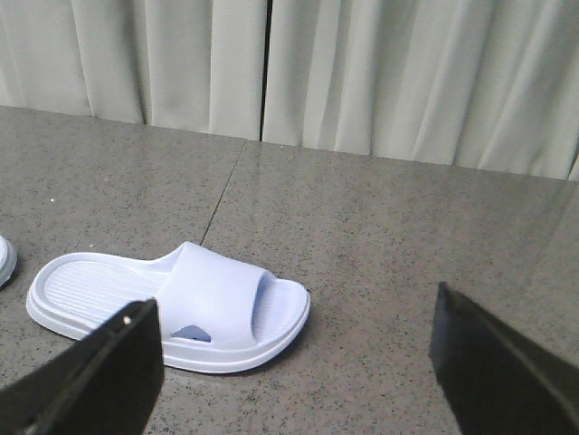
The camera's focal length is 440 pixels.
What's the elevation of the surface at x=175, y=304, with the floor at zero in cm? About 4.8 cm.
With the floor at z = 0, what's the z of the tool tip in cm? About 21.8 cm.
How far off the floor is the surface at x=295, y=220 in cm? About 0.0 cm.
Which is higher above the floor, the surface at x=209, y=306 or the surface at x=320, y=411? The surface at x=209, y=306.
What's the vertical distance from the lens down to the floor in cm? About 30.5 cm.
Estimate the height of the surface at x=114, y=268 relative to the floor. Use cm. About 2.7 cm.
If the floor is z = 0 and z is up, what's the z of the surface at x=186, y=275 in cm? About 5.6 cm.
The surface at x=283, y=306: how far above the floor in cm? About 2.6 cm.
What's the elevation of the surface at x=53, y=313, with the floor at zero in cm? About 2.2 cm.
